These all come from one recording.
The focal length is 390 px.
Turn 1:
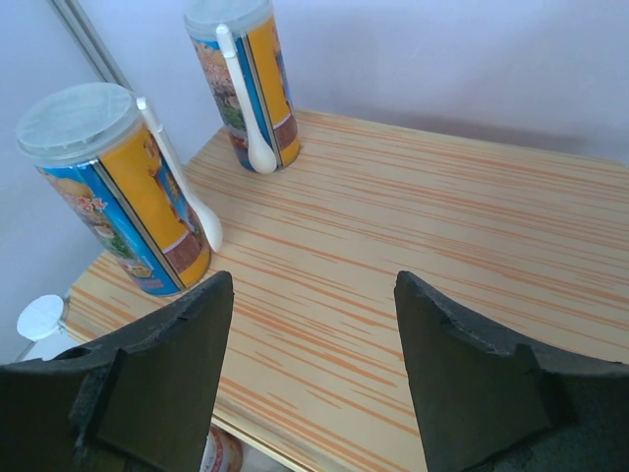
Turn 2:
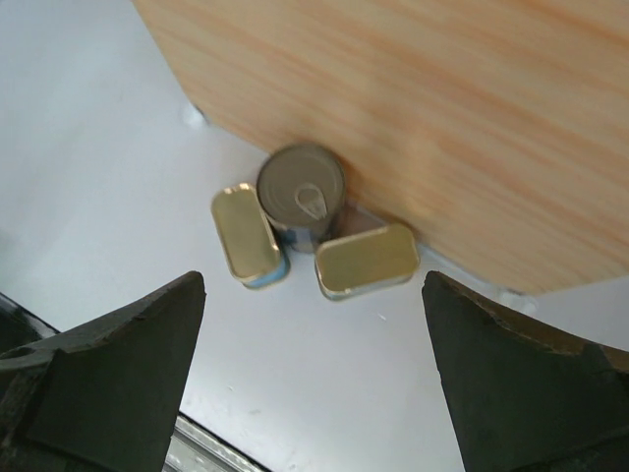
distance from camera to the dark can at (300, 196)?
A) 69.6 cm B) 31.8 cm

B)

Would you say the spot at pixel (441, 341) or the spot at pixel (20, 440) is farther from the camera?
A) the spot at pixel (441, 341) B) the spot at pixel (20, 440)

A)

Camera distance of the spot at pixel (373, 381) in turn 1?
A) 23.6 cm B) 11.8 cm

A)

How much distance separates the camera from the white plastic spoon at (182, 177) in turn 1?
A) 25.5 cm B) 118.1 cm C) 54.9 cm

A)

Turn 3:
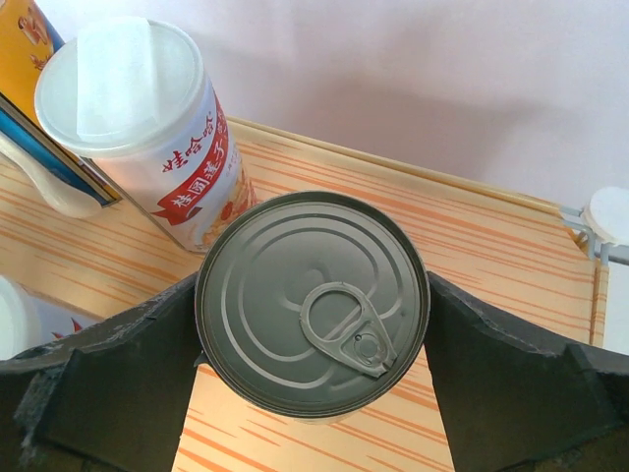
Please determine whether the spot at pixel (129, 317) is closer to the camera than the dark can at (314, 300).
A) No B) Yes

B)

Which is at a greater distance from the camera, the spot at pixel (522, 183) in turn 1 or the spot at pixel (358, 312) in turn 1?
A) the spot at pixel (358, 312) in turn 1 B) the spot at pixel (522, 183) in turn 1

B)

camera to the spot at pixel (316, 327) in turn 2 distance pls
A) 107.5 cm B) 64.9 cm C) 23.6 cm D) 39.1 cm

D)

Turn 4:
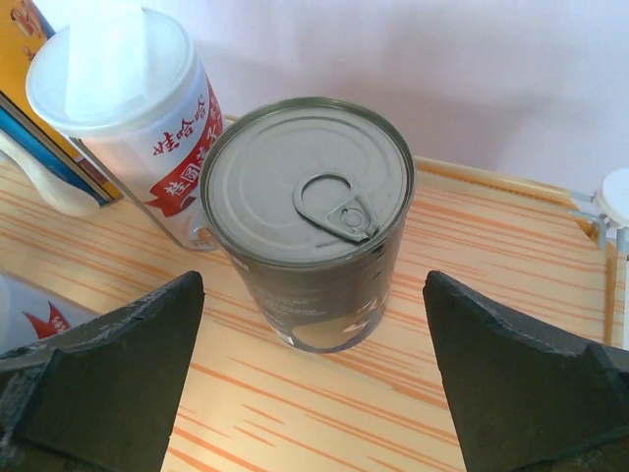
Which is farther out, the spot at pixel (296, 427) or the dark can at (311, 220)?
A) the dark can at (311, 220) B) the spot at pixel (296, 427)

B)

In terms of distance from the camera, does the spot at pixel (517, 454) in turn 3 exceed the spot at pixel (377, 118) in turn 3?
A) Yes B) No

B)

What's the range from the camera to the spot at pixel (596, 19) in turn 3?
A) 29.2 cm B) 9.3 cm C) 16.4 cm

A)

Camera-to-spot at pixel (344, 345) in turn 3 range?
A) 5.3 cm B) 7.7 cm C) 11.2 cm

C)

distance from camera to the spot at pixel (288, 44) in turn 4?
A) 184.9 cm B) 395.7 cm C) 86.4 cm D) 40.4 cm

D)

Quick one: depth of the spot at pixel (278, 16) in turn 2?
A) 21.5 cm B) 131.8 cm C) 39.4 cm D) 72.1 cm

A)

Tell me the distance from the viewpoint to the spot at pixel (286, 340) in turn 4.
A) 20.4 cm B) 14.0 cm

A)

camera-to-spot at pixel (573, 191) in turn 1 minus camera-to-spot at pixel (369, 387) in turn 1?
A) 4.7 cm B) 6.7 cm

B)

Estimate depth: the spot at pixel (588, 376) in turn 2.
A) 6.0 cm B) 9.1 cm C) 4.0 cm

A)

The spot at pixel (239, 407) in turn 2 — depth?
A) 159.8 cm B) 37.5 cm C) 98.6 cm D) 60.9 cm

B)

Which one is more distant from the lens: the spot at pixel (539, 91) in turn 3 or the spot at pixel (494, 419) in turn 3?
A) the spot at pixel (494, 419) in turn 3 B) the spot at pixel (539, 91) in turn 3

B)

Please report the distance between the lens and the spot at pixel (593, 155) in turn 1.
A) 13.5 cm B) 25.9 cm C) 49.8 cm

C)

